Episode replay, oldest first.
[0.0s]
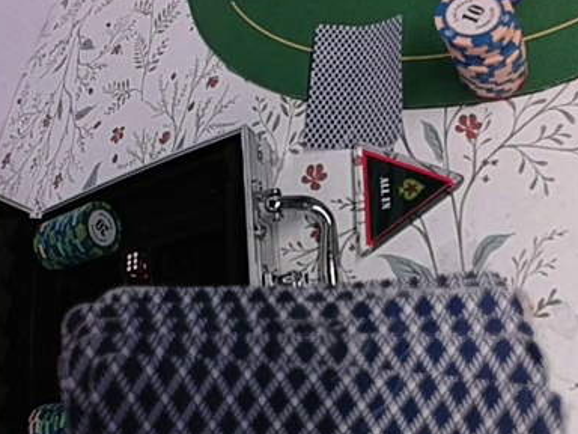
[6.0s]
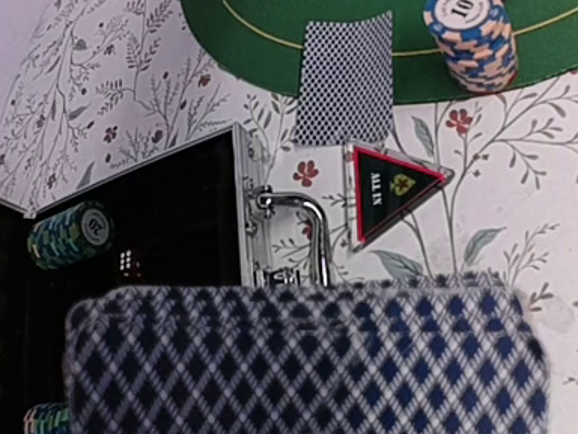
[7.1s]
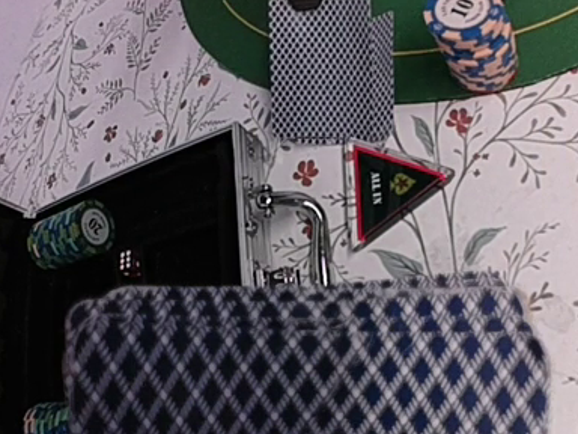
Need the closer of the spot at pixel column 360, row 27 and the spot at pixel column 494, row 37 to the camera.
the spot at pixel column 494, row 37
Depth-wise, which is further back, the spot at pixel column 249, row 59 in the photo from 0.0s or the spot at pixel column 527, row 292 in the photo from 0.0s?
the spot at pixel column 249, row 59 in the photo from 0.0s
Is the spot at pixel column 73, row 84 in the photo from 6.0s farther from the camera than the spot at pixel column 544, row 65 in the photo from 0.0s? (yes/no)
yes
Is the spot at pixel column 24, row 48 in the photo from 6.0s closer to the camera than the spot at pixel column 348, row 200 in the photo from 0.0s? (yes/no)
no
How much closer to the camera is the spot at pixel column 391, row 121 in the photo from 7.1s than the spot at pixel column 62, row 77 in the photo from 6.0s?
20.5 centimetres
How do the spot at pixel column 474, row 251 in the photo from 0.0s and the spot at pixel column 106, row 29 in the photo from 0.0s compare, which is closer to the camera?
the spot at pixel column 474, row 251 in the photo from 0.0s
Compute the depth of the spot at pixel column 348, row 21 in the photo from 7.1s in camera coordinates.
28.6 centimetres
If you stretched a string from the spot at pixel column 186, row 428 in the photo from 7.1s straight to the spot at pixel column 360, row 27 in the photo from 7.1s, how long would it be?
27.5 centimetres
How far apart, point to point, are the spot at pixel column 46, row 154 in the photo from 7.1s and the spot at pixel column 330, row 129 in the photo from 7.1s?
30.5 centimetres
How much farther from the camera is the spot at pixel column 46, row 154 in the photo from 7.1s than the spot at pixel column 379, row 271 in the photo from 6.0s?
19.3 centimetres
